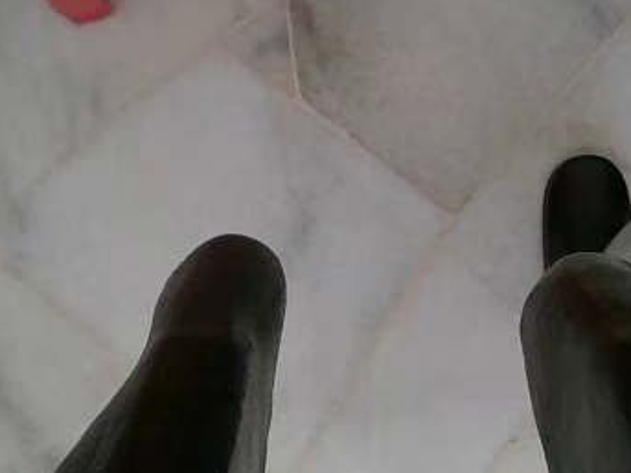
### does the spot at 357,196 exceed 30 inches in distance from the camera
Answer yes or no.
No

### Depth of the spot at 346,403 from the viewer? No need to be exact. Don't use digits.
Twenty-six inches

### what depth is the spot at 157,56 at
No need to be exact. Don't use digits.
Twenty-seven inches

### Need depth of the spot at 273,273 from the camera. No need to be exact. Don't use digits.
Four inches

